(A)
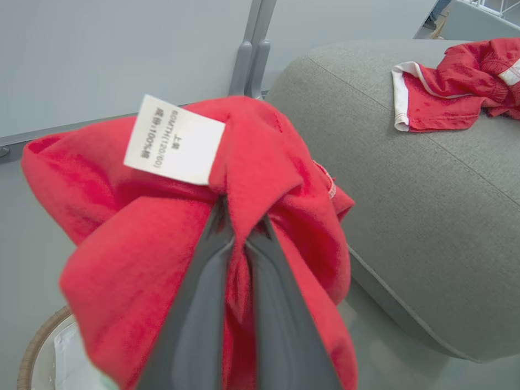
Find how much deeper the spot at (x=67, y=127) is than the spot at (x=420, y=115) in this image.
13.2 cm
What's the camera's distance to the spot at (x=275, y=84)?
50.9 cm
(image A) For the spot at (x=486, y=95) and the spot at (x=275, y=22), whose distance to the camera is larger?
the spot at (x=275, y=22)
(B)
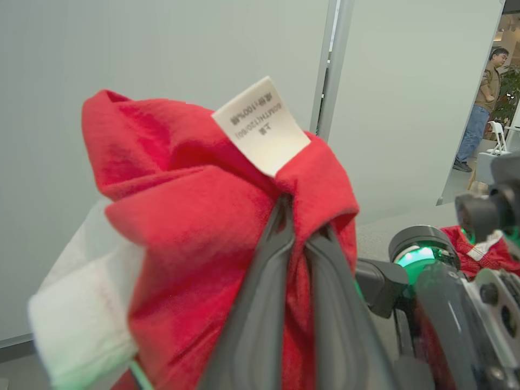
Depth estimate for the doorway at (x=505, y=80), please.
300.2 cm
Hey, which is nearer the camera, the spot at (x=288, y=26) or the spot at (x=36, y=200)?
the spot at (x=36, y=200)
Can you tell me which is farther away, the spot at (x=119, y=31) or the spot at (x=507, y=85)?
the spot at (x=507, y=85)
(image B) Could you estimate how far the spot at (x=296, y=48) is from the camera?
66.1 cm
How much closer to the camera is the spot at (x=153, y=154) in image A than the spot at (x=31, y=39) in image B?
34.1 cm
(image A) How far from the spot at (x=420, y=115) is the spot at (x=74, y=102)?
60.1 cm
